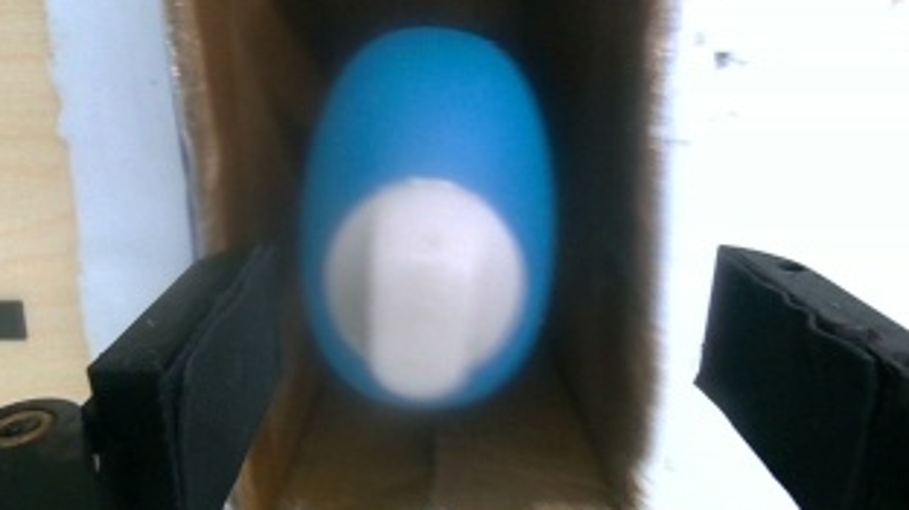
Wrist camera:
Give your best guess for how wide the white cap is. Tell me briefly. Answer: roughly 3.7 centimetres
Guess how far the white cap is from the lens. Tell me briefly. Answer: Approximately 11.0 centimetres.
